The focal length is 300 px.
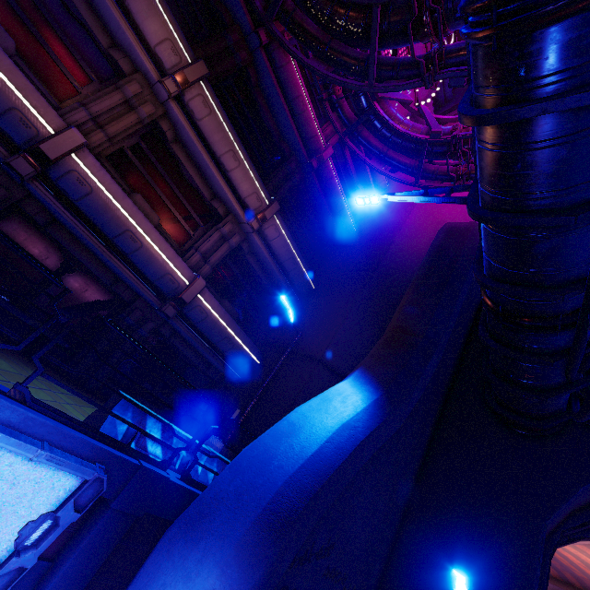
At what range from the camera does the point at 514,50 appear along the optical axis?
3.23 metres

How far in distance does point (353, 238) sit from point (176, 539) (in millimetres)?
15131

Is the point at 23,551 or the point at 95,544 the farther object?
the point at 95,544

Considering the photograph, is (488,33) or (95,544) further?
(95,544)

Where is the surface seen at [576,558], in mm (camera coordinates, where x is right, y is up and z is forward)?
(18124, -16938, 18984)

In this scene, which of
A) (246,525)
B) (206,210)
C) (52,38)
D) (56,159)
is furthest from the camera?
(206,210)

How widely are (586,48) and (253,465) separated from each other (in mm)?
6451

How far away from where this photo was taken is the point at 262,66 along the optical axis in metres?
11.7

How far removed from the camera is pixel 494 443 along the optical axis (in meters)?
8.73

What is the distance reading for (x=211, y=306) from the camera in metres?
10.8

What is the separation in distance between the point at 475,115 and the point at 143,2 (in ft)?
31.6

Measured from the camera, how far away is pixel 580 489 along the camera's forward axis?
736 cm

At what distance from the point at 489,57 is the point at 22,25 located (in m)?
10.6

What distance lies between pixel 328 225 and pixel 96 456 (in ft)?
47.3

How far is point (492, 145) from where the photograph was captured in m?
4.09

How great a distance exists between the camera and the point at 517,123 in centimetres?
366

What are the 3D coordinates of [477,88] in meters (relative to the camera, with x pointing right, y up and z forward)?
(2.41, 2.73, 3.88)

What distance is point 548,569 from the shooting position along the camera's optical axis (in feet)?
27.3

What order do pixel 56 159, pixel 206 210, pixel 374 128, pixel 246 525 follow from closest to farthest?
pixel 246 525
pixel 56 159
pixel 206 210
pixel 374 128

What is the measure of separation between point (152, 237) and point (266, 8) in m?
9.10

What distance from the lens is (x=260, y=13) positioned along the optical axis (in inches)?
396

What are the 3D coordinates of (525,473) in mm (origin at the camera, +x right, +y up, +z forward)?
(6259, -4835, 7996)

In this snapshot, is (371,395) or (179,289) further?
(179,289)
